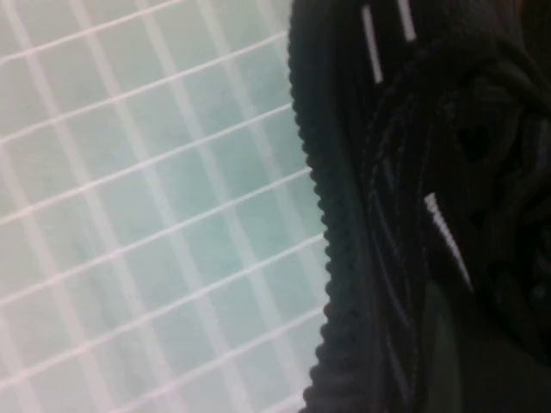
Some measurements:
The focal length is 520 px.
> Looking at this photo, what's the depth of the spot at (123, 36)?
14.2 inches.
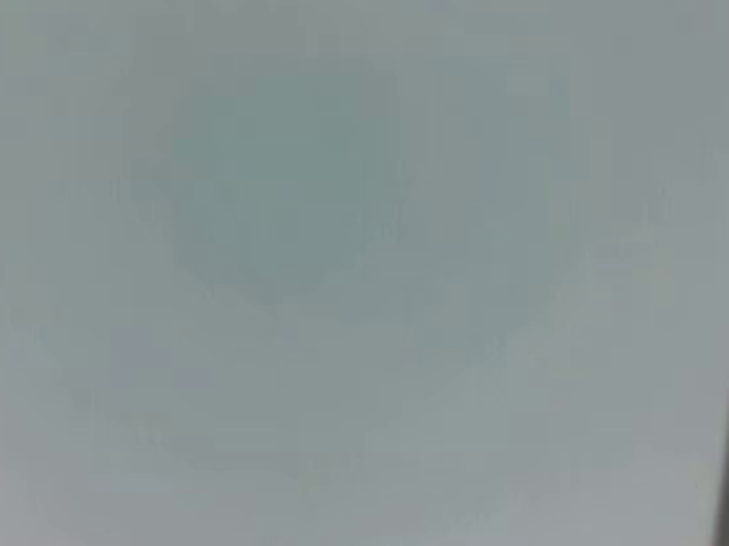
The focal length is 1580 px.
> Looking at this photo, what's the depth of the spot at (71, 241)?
14.9 inches.
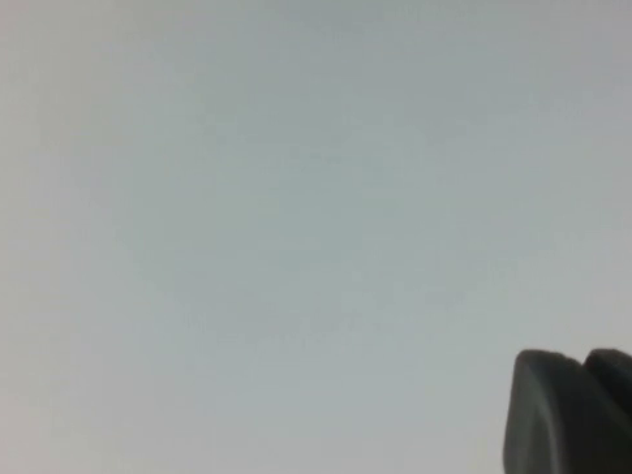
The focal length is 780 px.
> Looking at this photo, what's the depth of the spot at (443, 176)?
24.4 inches.
